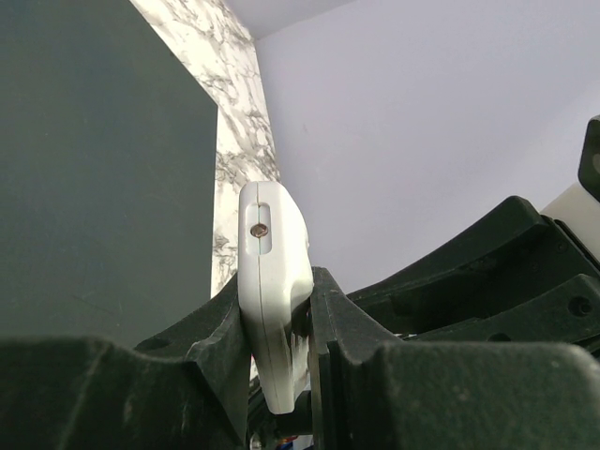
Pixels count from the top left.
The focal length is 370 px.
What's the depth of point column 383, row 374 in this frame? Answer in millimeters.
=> 39 millimeters
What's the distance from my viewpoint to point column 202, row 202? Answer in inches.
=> 16.8 inches
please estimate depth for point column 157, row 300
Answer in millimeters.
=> 325 millimeters
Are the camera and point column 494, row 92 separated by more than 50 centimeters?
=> yes
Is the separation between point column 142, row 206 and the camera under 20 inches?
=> yes
